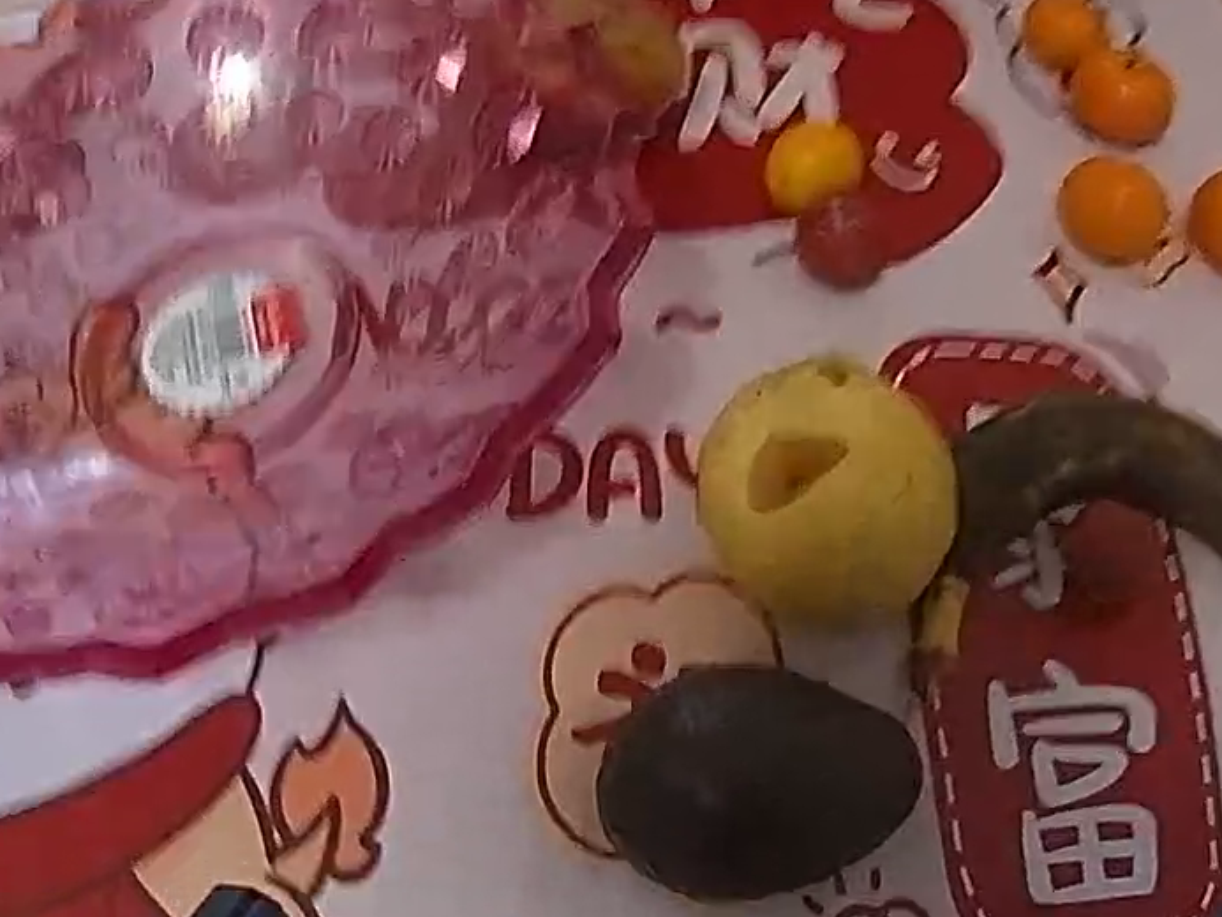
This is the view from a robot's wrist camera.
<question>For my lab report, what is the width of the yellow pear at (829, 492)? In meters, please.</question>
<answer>about 0.066 m</answer>
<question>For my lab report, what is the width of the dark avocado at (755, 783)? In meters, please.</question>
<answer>about 0.057 m</answer>
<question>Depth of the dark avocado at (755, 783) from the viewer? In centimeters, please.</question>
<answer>about 24.5 cm</answer>
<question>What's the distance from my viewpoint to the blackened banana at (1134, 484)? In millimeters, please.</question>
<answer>about 318 mm</answer>
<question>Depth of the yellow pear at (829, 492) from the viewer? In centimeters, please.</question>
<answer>about 26.4 cm</answer>
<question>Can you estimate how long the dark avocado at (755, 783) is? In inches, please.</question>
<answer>about 3.2 in</answer>
